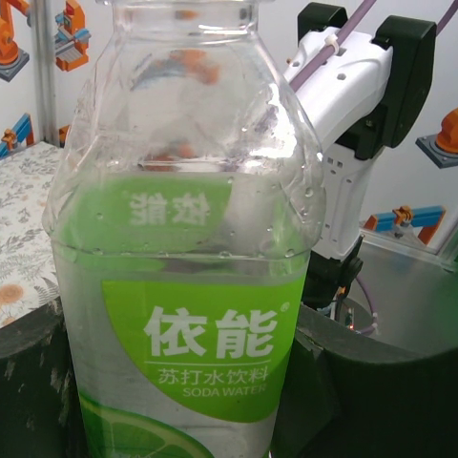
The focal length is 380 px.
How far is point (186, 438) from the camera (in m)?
0.095
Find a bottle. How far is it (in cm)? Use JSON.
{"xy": [185, 207], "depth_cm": 7.5}
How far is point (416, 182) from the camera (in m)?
0.749
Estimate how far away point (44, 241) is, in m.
0.664
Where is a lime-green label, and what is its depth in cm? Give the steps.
Position in the image: (211, 343)
Opposite edges: (127, 353), (289, 349)
Size in pixels = sqrt((289 - 127)**2 + (353 - 349)**2) = 162 px
Physical size ~ 3.9 cm
Distance = focal length * physical size / size in pixels = 380 * 3.9 / 162 = 9.1 cm
